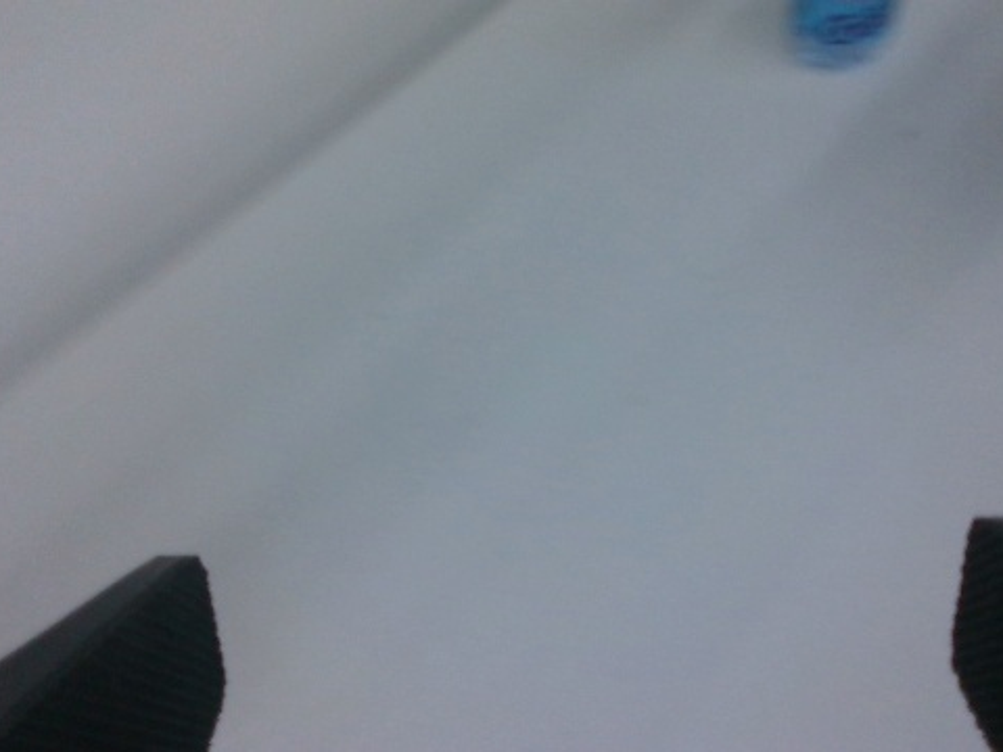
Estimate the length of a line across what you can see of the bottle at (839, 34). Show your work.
True span ≈ 5.8 cm
Edges: (792, 34), (887, 34)
Span in pixels = 887 - 792 = 95 px
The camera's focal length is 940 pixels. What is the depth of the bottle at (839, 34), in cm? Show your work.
Depth = focal length · true span / span in pixels = 940 · 5.8 / 95 = 57.4 cm
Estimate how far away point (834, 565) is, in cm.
44.4
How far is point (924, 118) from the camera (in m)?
0.577
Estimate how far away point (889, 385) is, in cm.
48.8
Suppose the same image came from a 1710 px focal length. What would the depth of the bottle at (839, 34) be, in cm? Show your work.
Depth = focal length · true span / span in pixels = 1710 · 5.8 / 95 = 104.4 cm
